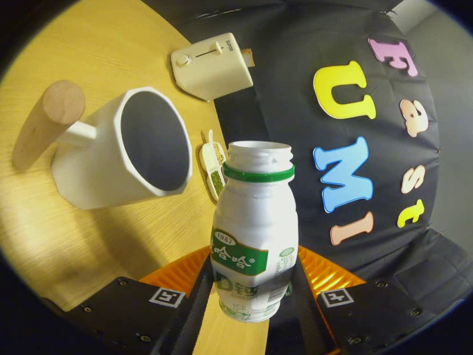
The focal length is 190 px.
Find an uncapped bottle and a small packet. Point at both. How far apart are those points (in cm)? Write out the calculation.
Uncapped bottle: at (254, 229), depth ≈ 9.2 cm
Small packet: at (213, 167), depth ≈ 50.2 cm
Offset across the image ≈ 12.5 cm
Depth offset = 50.2 − 9.2 = 41.0 cm
Straight-line distance = √(offset across the image² + depth offset²) = √(12.5² + 41.0²) = 42.9 cm
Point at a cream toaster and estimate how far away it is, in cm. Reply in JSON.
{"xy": [211, 66], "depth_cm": 36.4}
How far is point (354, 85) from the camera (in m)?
0.731
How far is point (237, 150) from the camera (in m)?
0.094
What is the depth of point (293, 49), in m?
0.705
